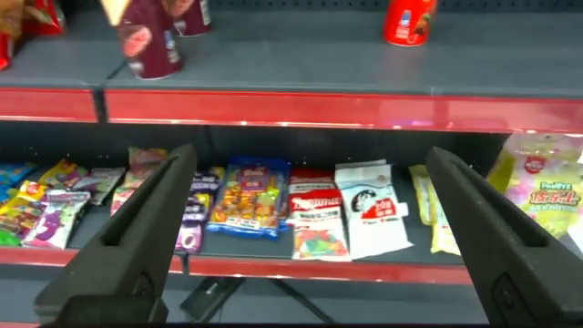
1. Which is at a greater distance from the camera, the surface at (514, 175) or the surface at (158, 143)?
Farther: the surface at (158, 143)
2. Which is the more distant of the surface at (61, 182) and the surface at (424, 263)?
I'd go with the surface at (61, 182).
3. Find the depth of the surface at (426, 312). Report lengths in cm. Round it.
Estimated at 93 cm.
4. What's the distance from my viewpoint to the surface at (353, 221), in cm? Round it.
Approximately 67 cm.
